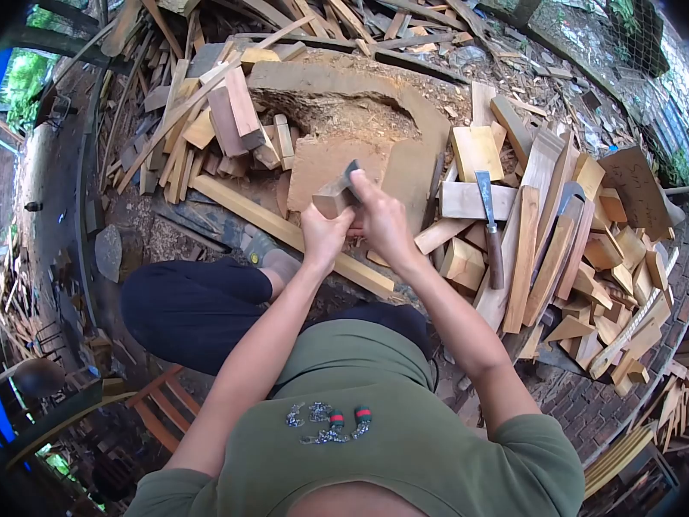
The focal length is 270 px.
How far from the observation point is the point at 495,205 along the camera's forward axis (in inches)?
20.33

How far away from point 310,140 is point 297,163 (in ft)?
0.167

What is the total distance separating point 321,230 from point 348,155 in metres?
0.185

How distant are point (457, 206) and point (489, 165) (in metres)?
0.159

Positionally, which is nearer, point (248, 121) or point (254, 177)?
point (248, 121)

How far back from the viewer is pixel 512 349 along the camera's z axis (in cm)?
59.5

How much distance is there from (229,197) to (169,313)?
0.401 meters

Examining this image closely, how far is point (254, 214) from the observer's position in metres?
0.615

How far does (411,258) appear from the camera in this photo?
34.5 cm

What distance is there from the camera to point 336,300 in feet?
4.358

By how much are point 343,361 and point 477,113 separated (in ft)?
2.185

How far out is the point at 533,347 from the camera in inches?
24.21

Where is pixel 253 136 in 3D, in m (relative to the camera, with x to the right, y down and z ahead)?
(-0.186, -0.249, 0.477)

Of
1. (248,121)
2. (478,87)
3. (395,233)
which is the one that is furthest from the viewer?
(478,87)

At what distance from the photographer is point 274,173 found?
2.117 feet

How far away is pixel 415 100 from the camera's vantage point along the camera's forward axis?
1.530 feet

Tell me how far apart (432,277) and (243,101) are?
1.659ft

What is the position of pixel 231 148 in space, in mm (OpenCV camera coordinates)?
(-240, -233, 491)

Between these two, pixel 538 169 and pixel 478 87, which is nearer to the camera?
pixel 538 169

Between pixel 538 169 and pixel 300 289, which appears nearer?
pixel 300 289

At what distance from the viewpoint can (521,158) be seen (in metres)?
0.536

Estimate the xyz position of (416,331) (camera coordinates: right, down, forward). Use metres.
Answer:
(0.136, 0.137, 0.472)

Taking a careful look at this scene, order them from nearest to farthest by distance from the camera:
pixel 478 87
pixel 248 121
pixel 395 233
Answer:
pixel 395 233 < pixel 248 121 < pixel 478 87
